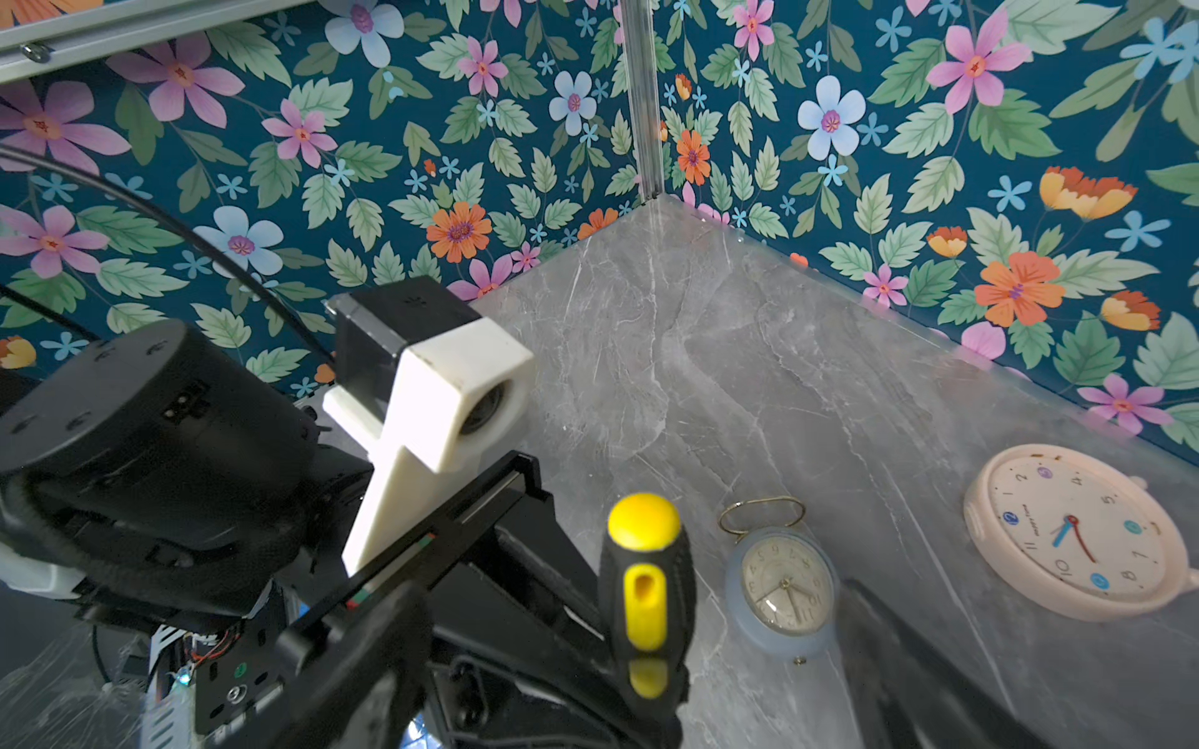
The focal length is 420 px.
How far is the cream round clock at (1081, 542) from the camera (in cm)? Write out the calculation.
Physical size ≈ 12.3 cm
Endpoints: (1051, 609), (1115, 469)
Size in pixels = √((1115 − 1051)² + (609 − 469)²) = 154 px
Depth = focal length × physical size / size in pixels = 420 × 12.3 / 154 = 33.5 cm
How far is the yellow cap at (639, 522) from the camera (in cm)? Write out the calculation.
Physical size ≈ 1.5 cm
Endpoints: (608, 522), (680, 522)
Size in pixels = 680 − 608 = 72 px
Depth = focal length × physical size / size in pixels = 420 × 1.5 / 72 = 8.8 cm
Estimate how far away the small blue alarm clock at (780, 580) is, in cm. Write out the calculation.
Physical size ≈ 8.3 cm
Endpoints: (725, 585), (836, 576)
Size in pixels = √((836 − 725)² + (585 − 576)²) = 111 px
Depth = focal length × physical size / size in pixels = 420 × 8.3 / 111 = 31.4 cm
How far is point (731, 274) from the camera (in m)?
0.622
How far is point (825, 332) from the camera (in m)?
0.524
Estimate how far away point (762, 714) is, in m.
0.309
